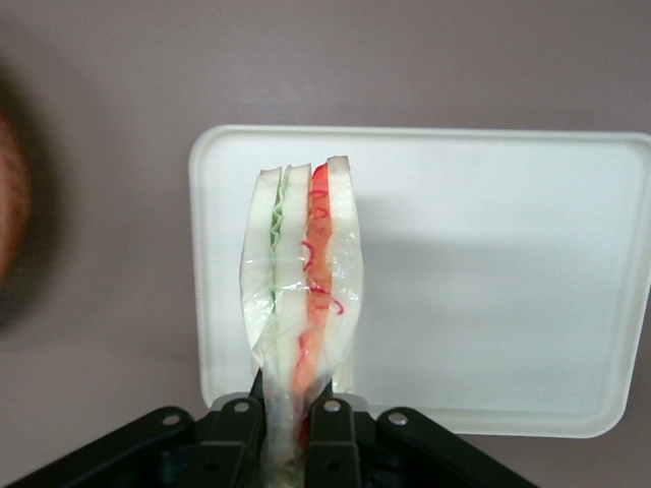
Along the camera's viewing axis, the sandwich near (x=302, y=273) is 154 millimeters out.
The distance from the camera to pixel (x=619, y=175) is 317 millimeters.
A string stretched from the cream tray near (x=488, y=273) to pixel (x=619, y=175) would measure 129 millimeters.
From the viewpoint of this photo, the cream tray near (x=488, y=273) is 337 millimeters away.
